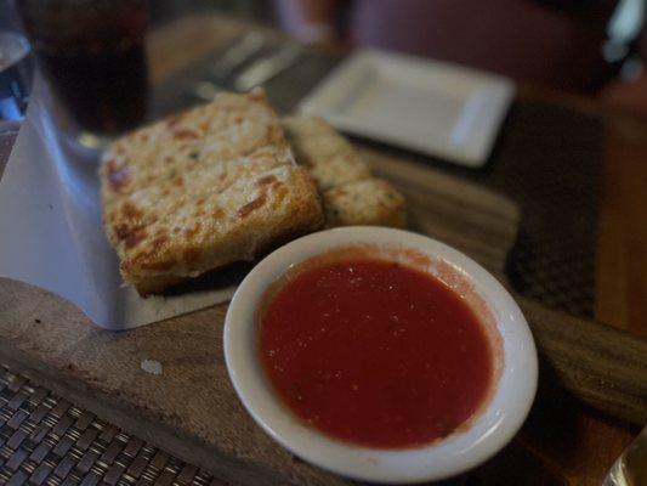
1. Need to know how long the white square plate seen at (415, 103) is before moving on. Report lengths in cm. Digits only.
12.9
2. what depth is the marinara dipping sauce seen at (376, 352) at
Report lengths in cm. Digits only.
29.8
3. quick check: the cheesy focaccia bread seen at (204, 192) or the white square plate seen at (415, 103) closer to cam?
cheesy focaccia bread
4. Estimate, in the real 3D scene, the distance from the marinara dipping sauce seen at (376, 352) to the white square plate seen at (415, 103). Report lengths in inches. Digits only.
11.0
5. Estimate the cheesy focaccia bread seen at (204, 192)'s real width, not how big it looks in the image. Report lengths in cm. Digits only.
9.2
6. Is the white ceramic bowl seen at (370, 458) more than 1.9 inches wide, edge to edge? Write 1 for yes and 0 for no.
1
